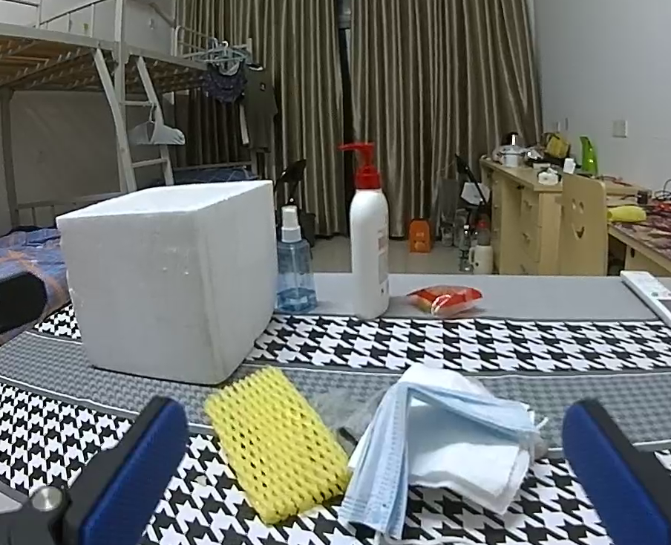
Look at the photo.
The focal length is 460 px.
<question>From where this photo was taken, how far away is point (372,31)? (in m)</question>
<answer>3.474</answer>
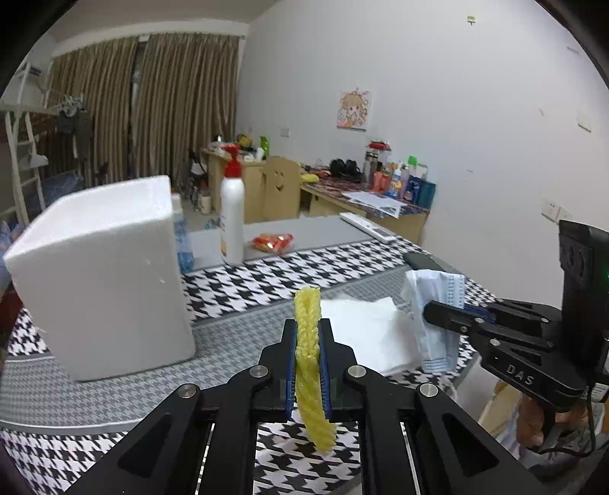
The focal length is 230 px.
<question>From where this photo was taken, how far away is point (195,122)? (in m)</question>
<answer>2.720</answer>
